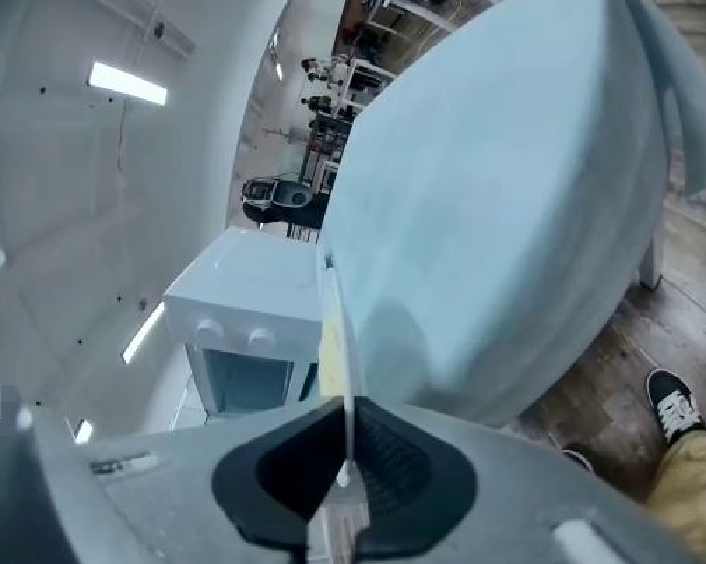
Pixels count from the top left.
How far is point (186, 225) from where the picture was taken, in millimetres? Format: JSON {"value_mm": 3236}
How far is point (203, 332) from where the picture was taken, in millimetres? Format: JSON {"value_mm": 250}
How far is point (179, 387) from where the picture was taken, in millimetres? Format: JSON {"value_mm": 2815}
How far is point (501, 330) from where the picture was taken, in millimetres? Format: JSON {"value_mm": 86}
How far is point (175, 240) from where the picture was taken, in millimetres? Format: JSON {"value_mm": 3271}
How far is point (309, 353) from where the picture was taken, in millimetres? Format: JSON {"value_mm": 316}
